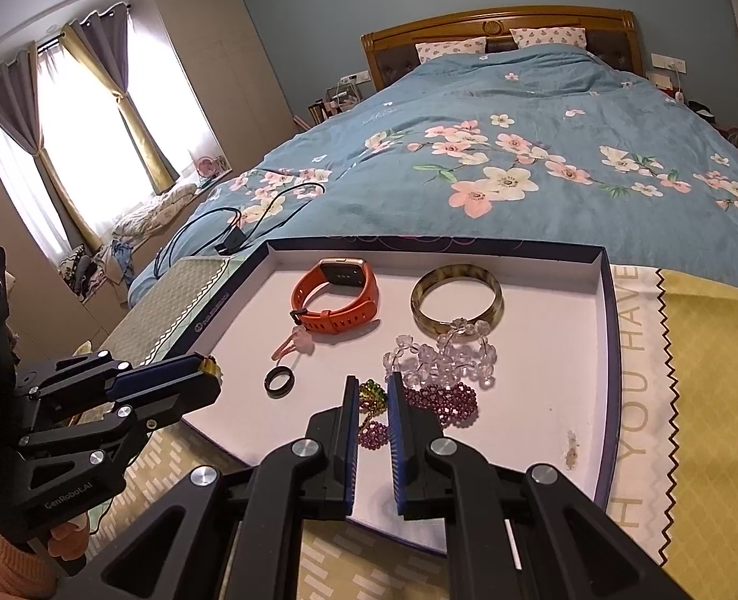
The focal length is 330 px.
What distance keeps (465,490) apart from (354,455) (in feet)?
0.10

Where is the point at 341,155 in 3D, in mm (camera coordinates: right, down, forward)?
(-81, -433, 911)

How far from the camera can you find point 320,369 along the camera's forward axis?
0.22 m

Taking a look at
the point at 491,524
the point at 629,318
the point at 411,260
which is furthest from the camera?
the point at 411,260

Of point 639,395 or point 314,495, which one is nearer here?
point 314,495

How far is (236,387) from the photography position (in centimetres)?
22.8

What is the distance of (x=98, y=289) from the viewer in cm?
149.1

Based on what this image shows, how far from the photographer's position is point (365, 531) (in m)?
0.13

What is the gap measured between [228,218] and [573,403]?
2.793 feet

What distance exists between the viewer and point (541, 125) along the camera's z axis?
64.7 cm

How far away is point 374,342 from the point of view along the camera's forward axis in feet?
0.71

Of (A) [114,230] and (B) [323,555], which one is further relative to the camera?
(A) [114,230]

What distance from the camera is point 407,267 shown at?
0.833 ft

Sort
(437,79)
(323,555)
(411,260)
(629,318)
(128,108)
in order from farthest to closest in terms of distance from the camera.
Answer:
1. (128,108)
2. (437,79)
3. (411,260)
4. (629,318)
5. (323,555)

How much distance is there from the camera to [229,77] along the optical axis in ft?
6.45

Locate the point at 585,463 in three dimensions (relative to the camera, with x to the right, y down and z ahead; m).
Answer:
(0.104, 0.078, 0.118)

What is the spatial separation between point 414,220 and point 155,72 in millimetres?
2683

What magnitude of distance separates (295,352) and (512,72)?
1664 millimetres

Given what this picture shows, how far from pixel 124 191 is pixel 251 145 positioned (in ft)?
3.58

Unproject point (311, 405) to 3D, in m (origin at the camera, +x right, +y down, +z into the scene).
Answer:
(-0.036, 0.066, 0.197)

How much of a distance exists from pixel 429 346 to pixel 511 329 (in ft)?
0.17

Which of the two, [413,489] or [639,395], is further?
[639,395]

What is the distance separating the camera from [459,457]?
75mm
